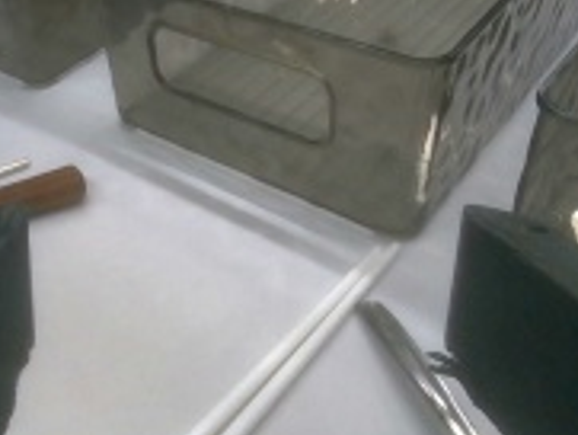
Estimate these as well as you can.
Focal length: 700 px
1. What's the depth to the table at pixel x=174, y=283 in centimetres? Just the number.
24.9
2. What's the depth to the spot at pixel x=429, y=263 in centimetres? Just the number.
25.9
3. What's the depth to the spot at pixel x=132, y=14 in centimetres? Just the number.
26.9
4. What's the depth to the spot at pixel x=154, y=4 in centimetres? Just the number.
25.9
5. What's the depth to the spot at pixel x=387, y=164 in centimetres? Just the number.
24.5
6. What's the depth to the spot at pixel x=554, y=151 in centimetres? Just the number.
20.3
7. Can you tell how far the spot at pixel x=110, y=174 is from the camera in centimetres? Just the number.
29.5
